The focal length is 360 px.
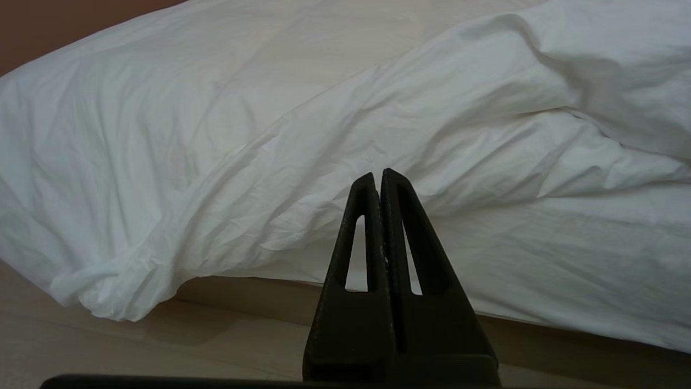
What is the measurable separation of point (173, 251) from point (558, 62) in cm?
48.7

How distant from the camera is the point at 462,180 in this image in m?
0.399

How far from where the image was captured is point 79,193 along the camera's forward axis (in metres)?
0.555

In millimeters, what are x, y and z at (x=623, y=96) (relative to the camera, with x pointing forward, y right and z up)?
(376, 295, 104)

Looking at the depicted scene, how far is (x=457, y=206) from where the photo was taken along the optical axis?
1.389ft

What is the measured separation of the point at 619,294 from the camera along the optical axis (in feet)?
1.594

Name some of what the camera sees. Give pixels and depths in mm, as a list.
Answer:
- hanging duvet (270, 134): 393 mm

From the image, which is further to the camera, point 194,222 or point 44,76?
point 44,76

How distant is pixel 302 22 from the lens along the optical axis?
2.736 feet

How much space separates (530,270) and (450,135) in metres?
0.253

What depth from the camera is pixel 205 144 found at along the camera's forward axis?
52.0 centimetres

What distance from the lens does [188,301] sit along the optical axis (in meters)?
0.923

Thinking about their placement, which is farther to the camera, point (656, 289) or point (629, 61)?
point (656, 289)

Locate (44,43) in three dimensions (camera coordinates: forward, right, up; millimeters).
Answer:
(1417, -1180, 589)

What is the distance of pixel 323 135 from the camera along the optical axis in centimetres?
37.9

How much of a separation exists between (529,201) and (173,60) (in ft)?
2.011

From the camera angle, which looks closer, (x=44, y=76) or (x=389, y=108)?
(x=389, y=108)

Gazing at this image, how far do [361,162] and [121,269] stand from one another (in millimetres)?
369
